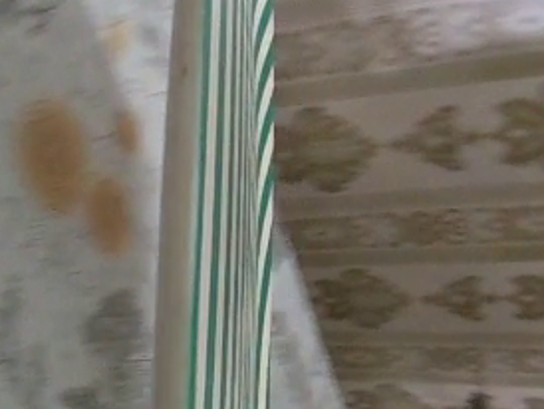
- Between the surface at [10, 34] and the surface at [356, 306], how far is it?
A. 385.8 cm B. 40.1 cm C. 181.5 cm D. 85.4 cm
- B
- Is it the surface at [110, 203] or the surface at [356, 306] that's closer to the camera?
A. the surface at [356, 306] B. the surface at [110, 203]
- B
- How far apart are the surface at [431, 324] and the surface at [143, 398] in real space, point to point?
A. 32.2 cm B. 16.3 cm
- A
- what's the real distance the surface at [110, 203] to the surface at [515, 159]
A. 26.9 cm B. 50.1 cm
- A
